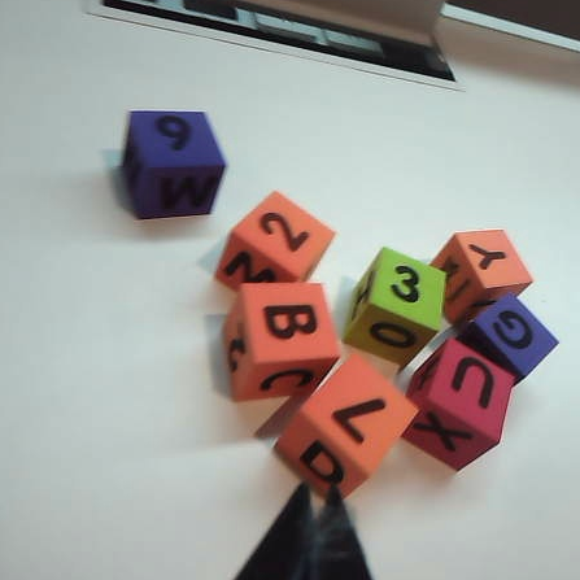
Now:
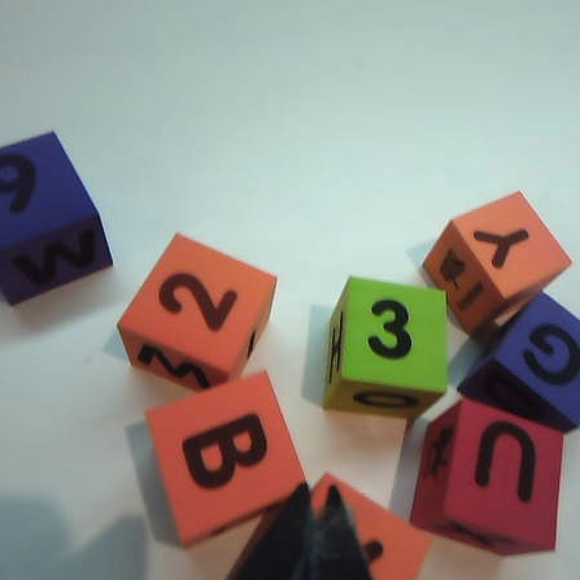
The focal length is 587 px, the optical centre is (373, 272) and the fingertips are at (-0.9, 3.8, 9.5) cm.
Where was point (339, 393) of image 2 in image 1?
[360, 324]
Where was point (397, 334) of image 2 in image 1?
[410, 287]
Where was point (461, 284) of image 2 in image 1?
[453, 283]
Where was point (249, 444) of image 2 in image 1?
[305, 322]
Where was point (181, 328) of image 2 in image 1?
[271, 244]
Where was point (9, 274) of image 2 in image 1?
[150, 192]
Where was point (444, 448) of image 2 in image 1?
[429, 370]
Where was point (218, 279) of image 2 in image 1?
[298, 223]
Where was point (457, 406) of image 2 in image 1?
[443, 345]
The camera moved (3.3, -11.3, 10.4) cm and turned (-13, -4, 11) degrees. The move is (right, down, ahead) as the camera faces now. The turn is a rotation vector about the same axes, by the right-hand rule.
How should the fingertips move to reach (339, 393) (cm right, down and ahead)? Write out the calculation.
In image 1: (360, 324)
Lens distortion: small
Corrected for the turn = (360, 324) rotated by (13, 4, -11) degrees = (398, 188)
Shift in y = 188 - 393 = -205 px
Pixels from centre = 188 - 272 = -84 px
Depth = (focal length · move down - pixels from centre · move ahead) / shift = (587 · (-11.3) - (-84) · 10.4) / (-205) = (-6633.1 - (-873.6)) / (-205) = -5759.5 / (-205) = 28.1 cm
Right of the camera = (x - centre x) · depth / focal length = (339 - 373) · 28.1 / 587 = -1.6 cm
Down from the camera = (y - centre y) · depth / focal length = (393 - 272) · 28.1 / 587 = 5.8 cm
From the fingertips = (right, down, depth) - fingertips = (-1.6, 5.8, 28.1) - (-0.9, 3.8, 9.5) = (-0.7, 2.0, 18.6) cm
Between the fingers? no
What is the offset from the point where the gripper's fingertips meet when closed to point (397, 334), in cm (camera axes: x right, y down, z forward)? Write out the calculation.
In image 1: (410, 287)
Lens distortion: small
Corrected for the turn = (410, 287) rotated by (13, 4, -11) degrees = (442, 141)
Shift in y = 141 - 334 = -193 px
Pixels from centre = 141 - 272 = -131 px
Depth = (focal length · move down - pixels from centre · move ahead) / shift = (587 · (-11.3) - (-131) · 10.4) / (-193) = (-6633.1 - (-1362.4)) / (-193) = -5270.7 / (-193) = 27.3 cm
Right of the camera = (x - centre x) · depth / focal length = (397 - 373) · 27.3 / 587 = 1.1 cm
Down from the camera = (y - centre y) · depth / focal length = (334 - 272) · 27.3 / 587 = 2.9 cm
From the fingertips = (right, down, depth) - fingertips = (1.1, 2.9, 27.3) - (-0.9, 3.8, 9.5) = (2.0, -0.9, 17.8) cm
Between the fingers? no
